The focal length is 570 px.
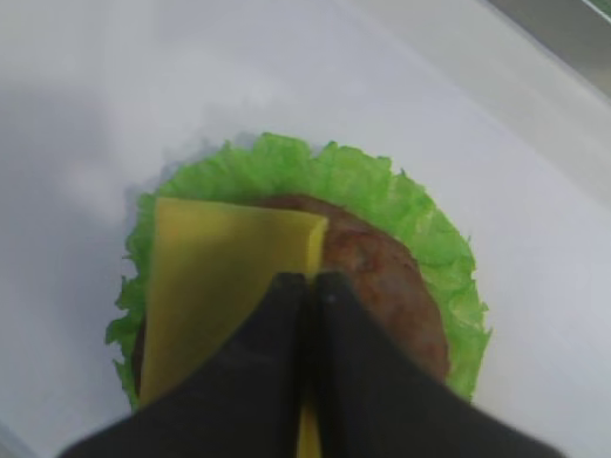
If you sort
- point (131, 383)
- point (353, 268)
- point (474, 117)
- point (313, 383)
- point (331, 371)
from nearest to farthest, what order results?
1. point (331, 371)
2. point (313, 383)
3. point (353, 268)
4. point (131, 383)
5. point (474, 117)

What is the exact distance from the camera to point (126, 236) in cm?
20.8

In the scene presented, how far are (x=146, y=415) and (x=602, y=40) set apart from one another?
0.183 m

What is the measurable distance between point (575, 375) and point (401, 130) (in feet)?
0.340

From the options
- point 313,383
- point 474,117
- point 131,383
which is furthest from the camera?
point 474,117

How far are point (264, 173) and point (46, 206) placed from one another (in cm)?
8.5

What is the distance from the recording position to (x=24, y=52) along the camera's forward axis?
0.209 m

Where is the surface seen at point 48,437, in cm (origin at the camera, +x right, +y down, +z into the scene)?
(-9.1, 7.4, 21.0)

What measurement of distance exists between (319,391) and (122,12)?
166mm

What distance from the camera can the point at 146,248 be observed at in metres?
0.183

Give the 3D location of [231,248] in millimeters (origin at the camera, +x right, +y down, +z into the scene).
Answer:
(-17, 5, 136)

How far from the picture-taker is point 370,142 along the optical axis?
0.667ft

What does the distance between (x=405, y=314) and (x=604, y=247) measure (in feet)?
0.292

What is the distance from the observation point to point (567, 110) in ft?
0.656

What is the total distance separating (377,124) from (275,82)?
0.040m

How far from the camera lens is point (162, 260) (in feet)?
0.468

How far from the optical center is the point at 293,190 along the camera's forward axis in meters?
0.182

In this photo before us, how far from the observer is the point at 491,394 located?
7.95 inches

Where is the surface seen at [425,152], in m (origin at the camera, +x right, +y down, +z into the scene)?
(0.043, -0.027, 0.202)

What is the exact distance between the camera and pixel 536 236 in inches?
7.90

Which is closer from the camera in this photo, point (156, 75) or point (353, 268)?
point (353, 268)

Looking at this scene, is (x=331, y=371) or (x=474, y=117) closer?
(x=331, y=371)

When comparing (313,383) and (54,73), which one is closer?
(313,383)
